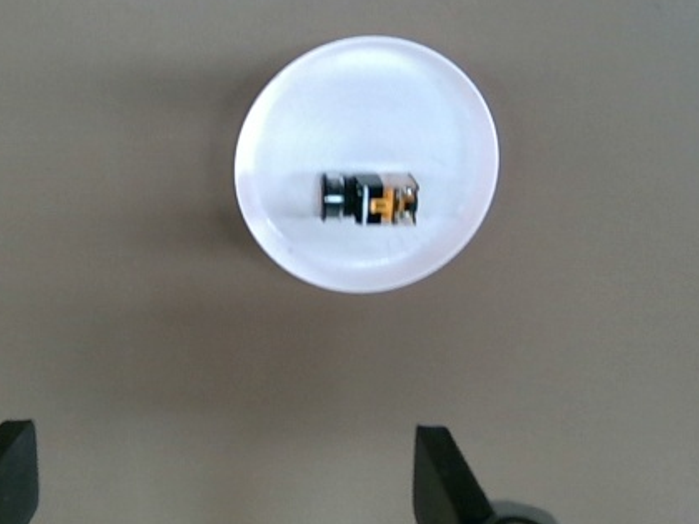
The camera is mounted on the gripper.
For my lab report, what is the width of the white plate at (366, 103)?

18.4cm

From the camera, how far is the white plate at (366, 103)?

44.7cm

